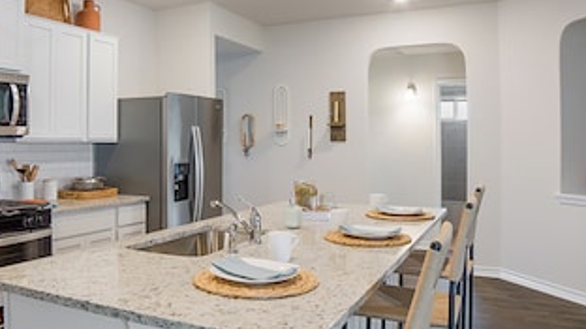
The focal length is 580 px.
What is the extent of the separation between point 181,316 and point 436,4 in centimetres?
501

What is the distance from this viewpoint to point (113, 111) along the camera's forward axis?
454 cm

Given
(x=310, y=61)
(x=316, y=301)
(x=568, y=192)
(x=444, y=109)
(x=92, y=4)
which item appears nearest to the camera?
(x=316, y=301)

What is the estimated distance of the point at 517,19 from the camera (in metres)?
5.49

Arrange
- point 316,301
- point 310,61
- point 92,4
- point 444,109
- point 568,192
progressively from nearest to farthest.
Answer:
point 316,301
point 92,4
point 568,192
point 310,61
point 444,109

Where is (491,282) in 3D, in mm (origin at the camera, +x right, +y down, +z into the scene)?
(1780, 1098, 5543)

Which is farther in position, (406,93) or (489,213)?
(406,93)

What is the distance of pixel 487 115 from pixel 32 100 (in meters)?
4.08

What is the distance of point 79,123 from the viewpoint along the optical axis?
13.8 feet

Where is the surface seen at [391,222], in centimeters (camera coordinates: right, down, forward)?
(50, 31, 314)

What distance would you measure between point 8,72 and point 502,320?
384cm

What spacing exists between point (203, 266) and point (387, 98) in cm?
620

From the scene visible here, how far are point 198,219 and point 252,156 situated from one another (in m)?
1.79

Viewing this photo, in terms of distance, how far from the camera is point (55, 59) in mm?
3980

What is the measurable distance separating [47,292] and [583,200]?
4624 millimetres

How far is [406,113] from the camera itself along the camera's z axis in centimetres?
773

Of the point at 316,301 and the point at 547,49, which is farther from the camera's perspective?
the point at 547,49

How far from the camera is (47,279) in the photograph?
1648 mm

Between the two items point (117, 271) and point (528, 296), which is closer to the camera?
point (117, 271)

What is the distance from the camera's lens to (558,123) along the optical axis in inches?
203

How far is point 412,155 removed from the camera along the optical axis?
7.65 meters

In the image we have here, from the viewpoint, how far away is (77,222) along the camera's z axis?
381 centimetres

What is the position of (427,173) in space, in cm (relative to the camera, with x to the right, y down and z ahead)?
(163, 13, 753)
